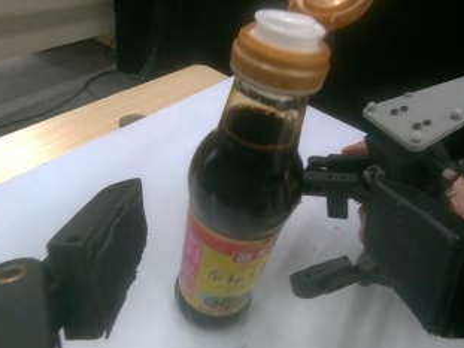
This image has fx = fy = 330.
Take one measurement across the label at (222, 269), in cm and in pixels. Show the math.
Real size: about 5.4 cm
Endpoints: (182, 258), (258, 279)
Size in pixels = sqrt((258 - 182)^2 + (279 - 258)^2) = 79 px
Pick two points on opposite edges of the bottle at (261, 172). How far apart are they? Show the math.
Real size: about 6.0 cm
Endpoints: (193, 157), (302, 181)
Size in pixels = sqrt((302 - 193)^2 + (181 - 157)^2) = 112 px
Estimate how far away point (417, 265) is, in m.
0.076
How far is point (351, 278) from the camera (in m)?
0.207
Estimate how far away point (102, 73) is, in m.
1.846
